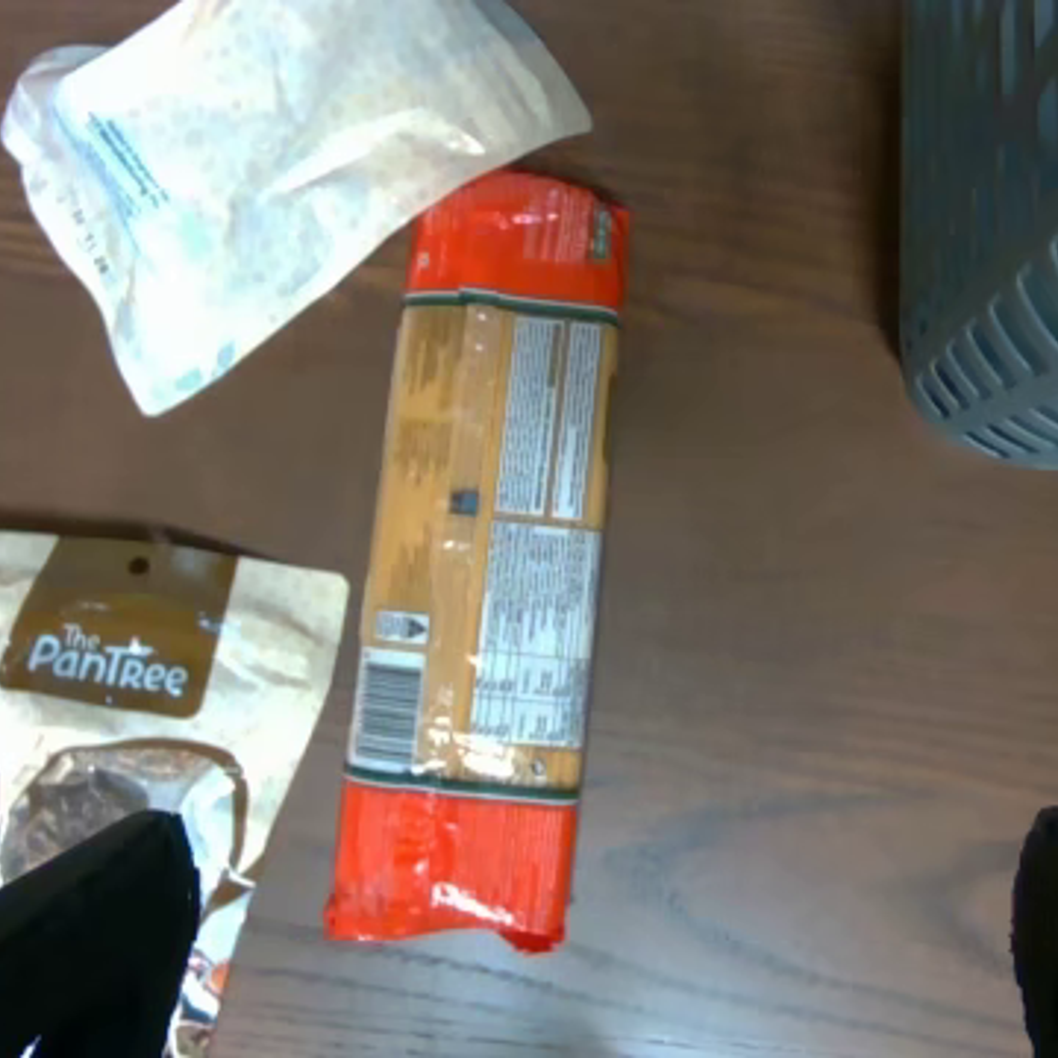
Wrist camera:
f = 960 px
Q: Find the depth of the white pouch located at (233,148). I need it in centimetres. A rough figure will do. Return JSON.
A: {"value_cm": 36}
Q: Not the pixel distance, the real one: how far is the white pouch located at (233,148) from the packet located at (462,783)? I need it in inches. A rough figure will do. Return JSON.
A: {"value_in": 10}
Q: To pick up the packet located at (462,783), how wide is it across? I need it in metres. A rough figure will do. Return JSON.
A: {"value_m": 0.08}
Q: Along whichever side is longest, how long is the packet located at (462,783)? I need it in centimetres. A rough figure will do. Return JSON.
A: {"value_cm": 28}
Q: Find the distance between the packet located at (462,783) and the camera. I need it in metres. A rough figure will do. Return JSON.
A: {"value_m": 0.34}
